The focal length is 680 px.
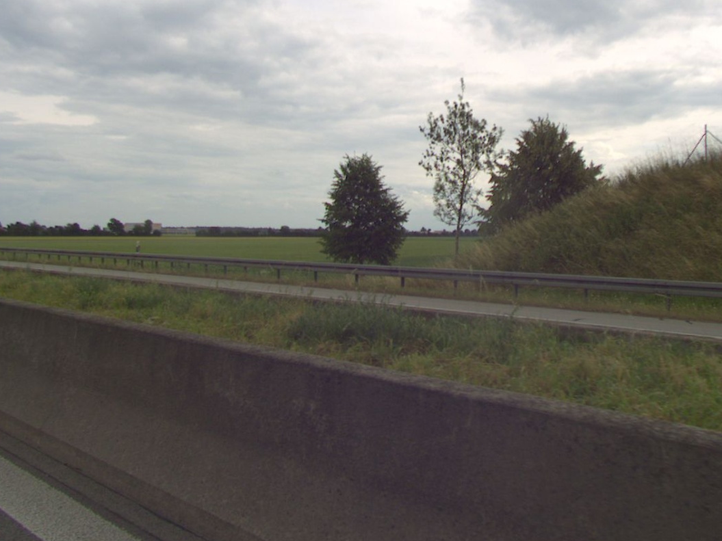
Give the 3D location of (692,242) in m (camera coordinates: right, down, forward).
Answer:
(9.48, -0.76, 19.02)

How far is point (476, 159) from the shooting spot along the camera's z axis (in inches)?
1055

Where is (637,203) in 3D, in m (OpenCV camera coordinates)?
(9.13, -2.14, 21.97)

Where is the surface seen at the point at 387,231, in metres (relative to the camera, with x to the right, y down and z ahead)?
(1.52, -2.08, 36.94)

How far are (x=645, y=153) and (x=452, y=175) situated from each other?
303 inches

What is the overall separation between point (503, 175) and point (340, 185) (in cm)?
892

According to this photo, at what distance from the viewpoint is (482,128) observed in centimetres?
2725

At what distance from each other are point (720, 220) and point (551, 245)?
5.05 meters

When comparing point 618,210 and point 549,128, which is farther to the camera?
point 549,128

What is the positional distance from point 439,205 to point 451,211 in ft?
2.06

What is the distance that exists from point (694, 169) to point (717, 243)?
17.6ft

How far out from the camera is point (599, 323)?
1302 cm

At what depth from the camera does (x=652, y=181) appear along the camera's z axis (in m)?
22.8

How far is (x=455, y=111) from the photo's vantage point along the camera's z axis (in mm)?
27960

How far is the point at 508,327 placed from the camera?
466 inches

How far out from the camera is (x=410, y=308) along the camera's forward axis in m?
15.6

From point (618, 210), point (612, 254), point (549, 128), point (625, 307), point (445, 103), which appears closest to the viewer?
point (625, 307)

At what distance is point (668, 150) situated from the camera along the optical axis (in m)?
24.2

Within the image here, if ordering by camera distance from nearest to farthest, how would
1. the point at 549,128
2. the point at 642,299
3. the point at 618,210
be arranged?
1. the point at 642,299
2. the point at 618,210
3. the point at 549,128

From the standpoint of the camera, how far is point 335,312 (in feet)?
46.7

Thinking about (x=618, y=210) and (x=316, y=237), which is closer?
(x=618, y=210)

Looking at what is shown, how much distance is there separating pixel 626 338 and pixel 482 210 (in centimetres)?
2644

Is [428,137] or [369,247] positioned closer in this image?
[428,137]
